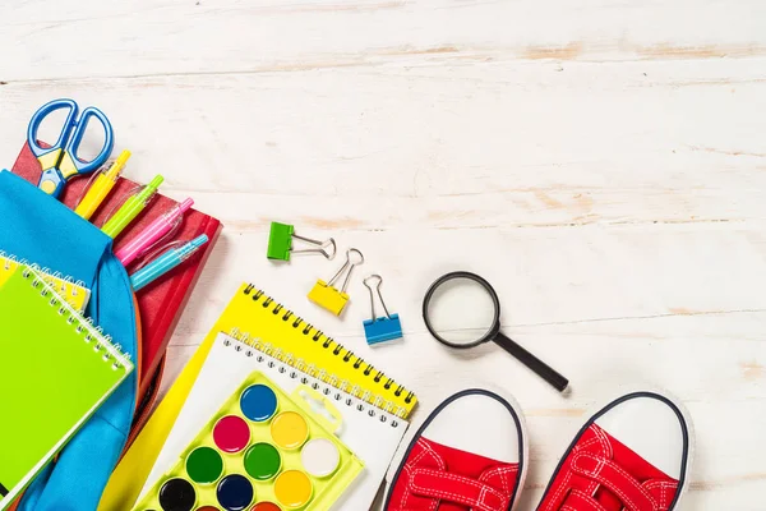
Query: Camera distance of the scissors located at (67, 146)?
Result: 76.9 cm
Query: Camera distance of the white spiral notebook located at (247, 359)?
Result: 77.2 cm
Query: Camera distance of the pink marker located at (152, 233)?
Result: 76.2 cm
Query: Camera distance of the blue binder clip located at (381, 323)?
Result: 78.4 cm
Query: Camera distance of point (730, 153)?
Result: 80.3 cm
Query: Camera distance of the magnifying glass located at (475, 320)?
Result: 78.8 cm
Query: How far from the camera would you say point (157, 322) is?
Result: 76.9 cm
